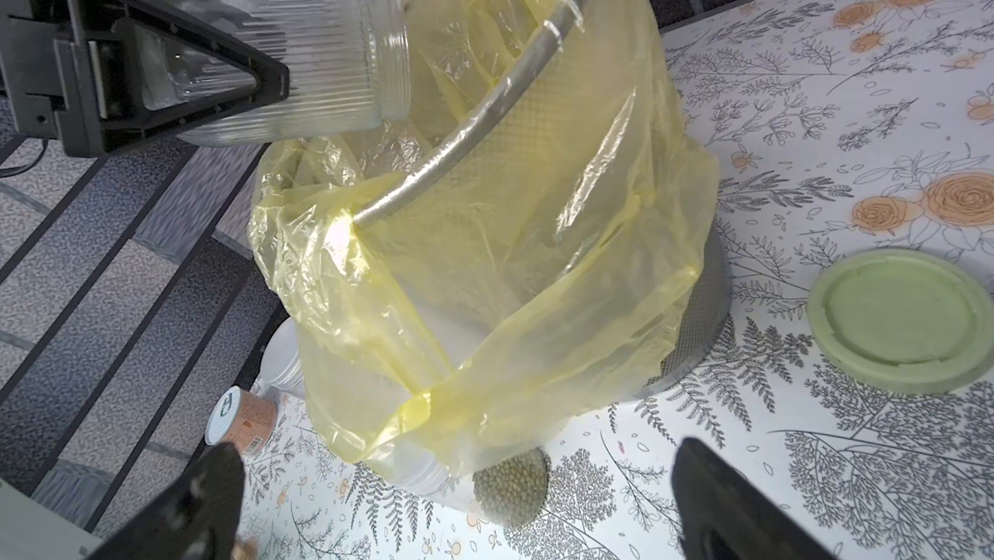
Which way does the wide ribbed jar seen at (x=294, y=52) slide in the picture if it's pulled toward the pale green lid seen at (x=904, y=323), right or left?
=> right
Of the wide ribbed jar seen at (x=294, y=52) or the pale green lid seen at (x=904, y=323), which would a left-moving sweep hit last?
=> the wide ribbed jar
